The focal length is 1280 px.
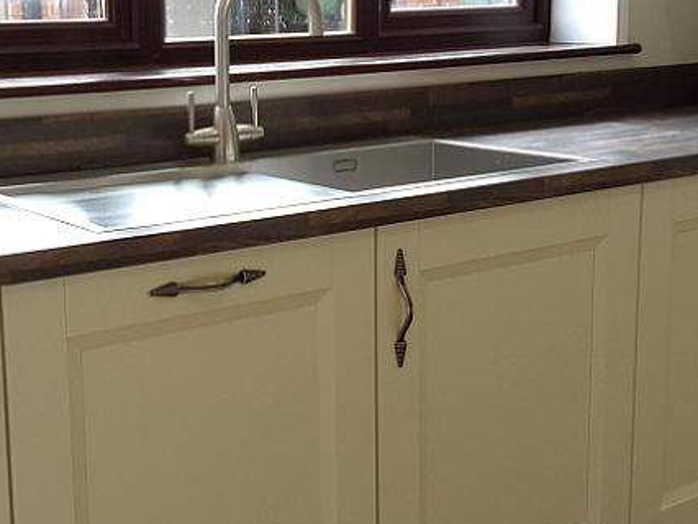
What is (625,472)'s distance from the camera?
2372mm

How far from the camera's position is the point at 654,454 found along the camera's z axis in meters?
2.42

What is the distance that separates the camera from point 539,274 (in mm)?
2153

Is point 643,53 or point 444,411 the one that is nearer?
point 444,411

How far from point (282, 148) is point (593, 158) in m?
0.58

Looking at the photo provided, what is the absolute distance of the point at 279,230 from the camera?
177 cm

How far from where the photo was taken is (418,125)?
2.68 meters

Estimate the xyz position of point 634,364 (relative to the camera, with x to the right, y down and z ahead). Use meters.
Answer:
(0.51, 0.18, 2.34)

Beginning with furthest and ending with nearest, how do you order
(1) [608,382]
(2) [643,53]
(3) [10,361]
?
(2) [643,53] → (1) [608,382] → (3) [10,361]

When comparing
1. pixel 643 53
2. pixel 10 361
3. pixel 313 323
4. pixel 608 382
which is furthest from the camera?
pixel 643 53

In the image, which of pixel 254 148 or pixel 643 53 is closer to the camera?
pixel 254 148

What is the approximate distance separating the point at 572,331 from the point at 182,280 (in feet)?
2.63

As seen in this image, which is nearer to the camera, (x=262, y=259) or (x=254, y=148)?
(x=262, y=259)

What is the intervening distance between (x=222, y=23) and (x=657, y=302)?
3.04 ft

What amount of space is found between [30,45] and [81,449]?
962 millimetres

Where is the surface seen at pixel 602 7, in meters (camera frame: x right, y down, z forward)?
(0.59, -0.60, 3.04)

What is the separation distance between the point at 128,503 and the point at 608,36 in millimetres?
1813

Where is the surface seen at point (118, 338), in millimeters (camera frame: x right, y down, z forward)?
(-302, 100, 1670)

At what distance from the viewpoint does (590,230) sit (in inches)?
87.1

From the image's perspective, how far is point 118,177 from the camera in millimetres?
2164

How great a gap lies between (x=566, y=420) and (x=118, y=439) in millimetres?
880

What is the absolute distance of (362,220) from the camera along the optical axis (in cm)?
187

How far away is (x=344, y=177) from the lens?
2.49 metres
